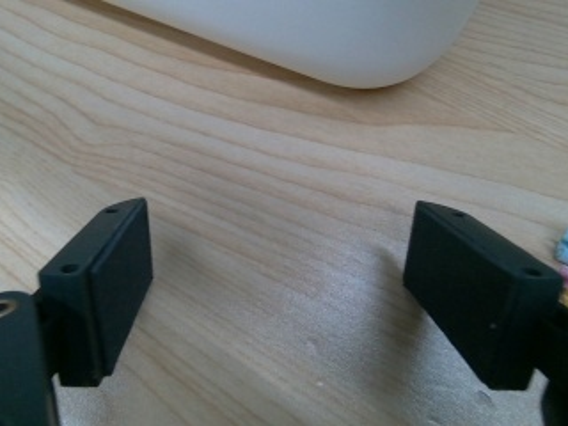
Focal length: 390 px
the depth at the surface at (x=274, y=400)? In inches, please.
3.5 in

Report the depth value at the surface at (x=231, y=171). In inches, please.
4.7 in

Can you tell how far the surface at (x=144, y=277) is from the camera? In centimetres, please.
9.2 cm

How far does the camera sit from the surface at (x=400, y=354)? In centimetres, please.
9.8 cm

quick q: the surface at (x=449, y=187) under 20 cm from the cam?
Yep

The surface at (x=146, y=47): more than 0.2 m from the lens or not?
Nope

